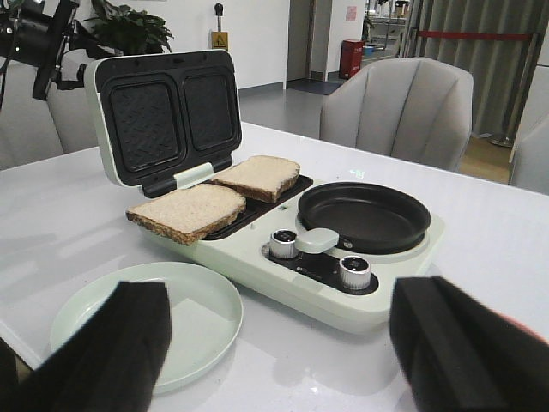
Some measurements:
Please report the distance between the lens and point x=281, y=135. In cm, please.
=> About 109.3cm
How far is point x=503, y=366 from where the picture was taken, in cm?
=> About 7.1cm
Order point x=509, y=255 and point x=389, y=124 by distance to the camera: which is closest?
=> Point x=509, y=255
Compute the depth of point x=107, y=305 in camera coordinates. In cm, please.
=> About 9.1cm
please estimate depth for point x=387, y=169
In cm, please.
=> About 89.5cm
